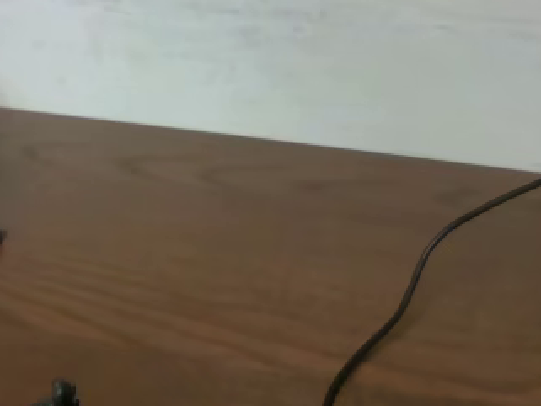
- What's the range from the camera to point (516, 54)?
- Its depth is about 527 mm.
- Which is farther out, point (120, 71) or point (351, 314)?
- Point (120, 71).
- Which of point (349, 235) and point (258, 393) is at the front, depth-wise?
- Pretty sure it's point (258, 393).
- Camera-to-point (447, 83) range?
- Point (447, 83) sits about 559 mm away.
